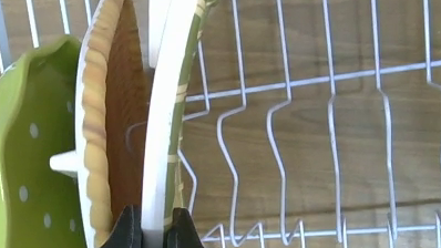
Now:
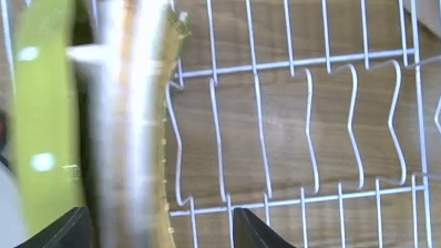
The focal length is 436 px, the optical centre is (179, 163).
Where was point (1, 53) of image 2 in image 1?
hidden
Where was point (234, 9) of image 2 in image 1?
[269, 14]
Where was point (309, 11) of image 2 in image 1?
[361, 9]
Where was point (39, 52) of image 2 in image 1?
out of view
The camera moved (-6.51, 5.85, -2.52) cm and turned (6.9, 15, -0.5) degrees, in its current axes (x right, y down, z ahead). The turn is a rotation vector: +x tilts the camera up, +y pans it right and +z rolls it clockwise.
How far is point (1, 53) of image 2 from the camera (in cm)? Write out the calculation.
Same point in image 1: hidden, so can't triangulate
Estimated depth ≈ 35.9 cm
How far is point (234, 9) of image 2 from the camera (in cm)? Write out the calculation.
Same point in image 1: (269, 14)
Lens distortion: small
Without the rotation = (269, 14) rotated by (-6.9, -15, 0.5) degrees = (153, 73)
Disparity in x = 153 − 234 = -81 px
Pixels from centre = 153 − 179 = -26 px
Depth = (focal length × move right − pixels from centre × move ahead) ÷ disparity = (436 × (-6.51) − (-26) × (-2.52)) ÷ (-81) = (-2838.36 − 65.52) ÷ (-81) = -2903.88 ÷ (-81) = 35.9 cm
